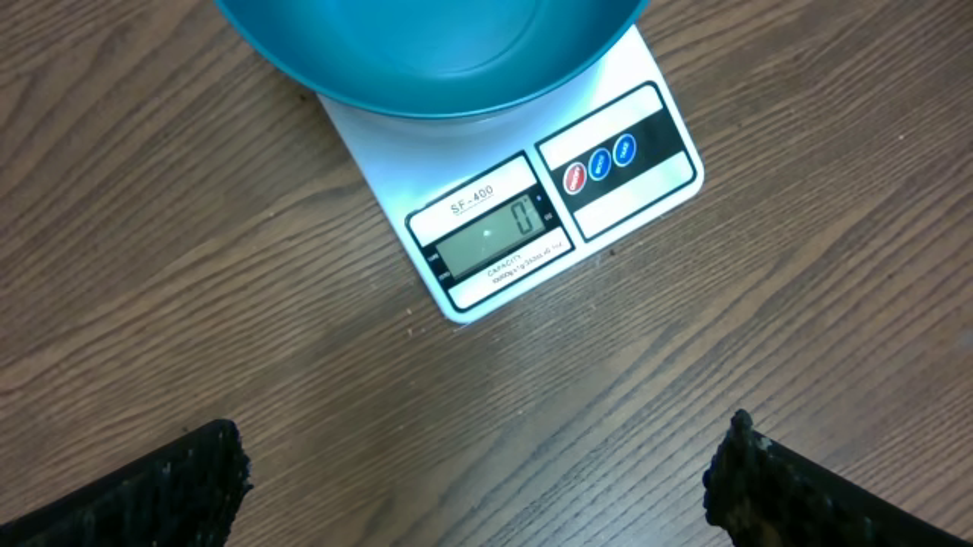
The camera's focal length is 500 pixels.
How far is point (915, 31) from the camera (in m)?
0.269
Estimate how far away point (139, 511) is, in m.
0.068
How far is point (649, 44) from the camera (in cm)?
26.2
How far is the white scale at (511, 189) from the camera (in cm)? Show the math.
Real size ≈ 15.1 cm
Edges: (387, 215), (656, 64)
Apparent size = √((656 − 387)² + (215 − 64)²) = 308 px
Distance = focal length × real size ÷ apparent size = 500 × 15.1 ÷ 308 = 24.5 cm
